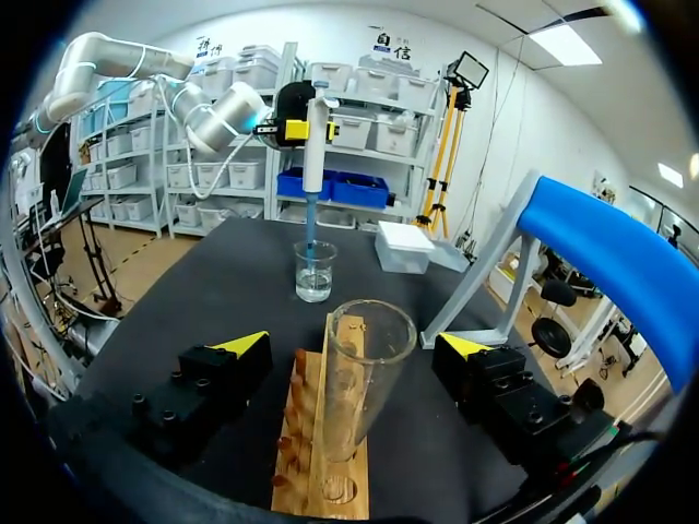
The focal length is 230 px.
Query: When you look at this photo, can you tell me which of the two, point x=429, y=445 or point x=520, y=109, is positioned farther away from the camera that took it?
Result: point x=520, y=109
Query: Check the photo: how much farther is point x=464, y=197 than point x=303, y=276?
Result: ~1.90 metres
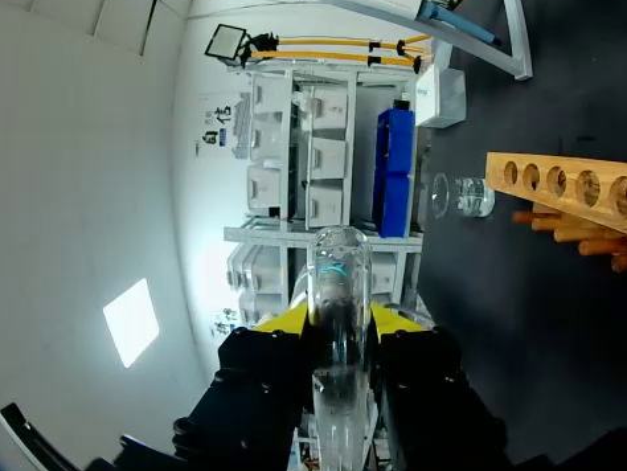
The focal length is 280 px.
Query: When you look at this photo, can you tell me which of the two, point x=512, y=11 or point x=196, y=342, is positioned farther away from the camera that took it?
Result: point x=196, y=342
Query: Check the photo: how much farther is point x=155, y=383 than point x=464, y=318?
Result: ~1.77 metres
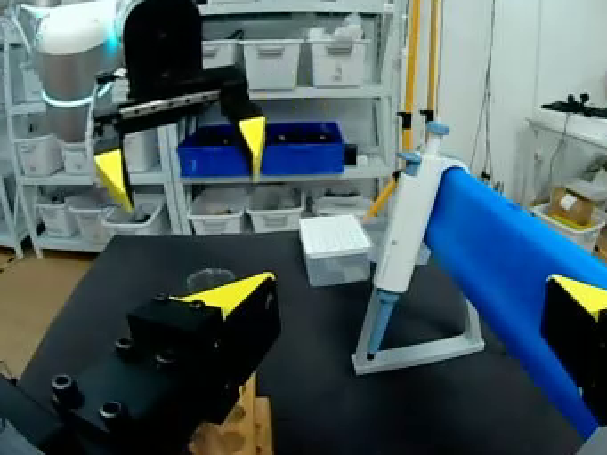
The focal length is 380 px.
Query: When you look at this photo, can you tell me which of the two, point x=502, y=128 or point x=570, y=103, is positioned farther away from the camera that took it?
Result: point x=502, y=128
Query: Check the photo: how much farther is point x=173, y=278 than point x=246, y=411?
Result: ~0.35 metres
